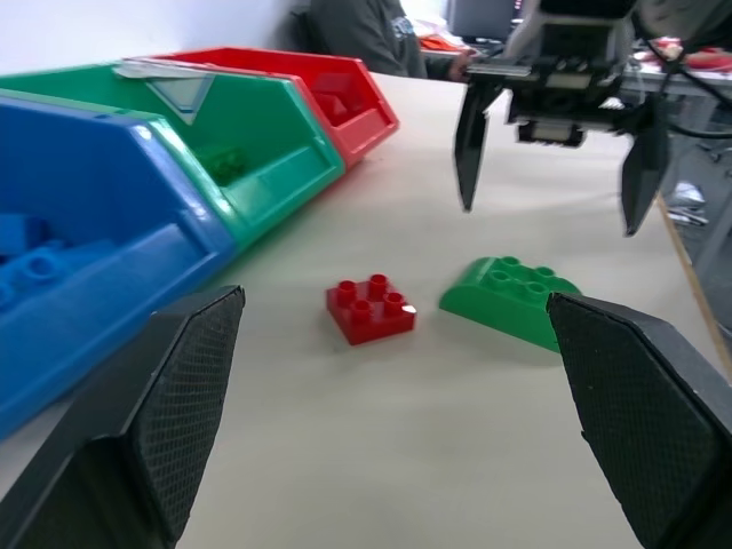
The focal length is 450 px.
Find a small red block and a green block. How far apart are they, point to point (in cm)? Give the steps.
Small red block: at (370, 311), depth: about 18.8 cm
Green block: at (501, 294), depth: about 19.6 cm
Offset across the image: about 5.8 cm
Depth offset = 19.6 - 18.8 = 0.8 cm
Distance = sqrt(offset across the image^2 + depth offset^2) = sqrt(5.8^2 + 0.8^2) = 5.9 cm
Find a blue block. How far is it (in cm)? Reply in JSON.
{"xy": [138, 240], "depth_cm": 16.1}
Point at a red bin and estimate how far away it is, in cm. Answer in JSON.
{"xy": [357, 117], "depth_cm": 33.1}
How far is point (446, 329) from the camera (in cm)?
20.2
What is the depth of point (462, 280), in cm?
20.9
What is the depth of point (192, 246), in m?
0.18
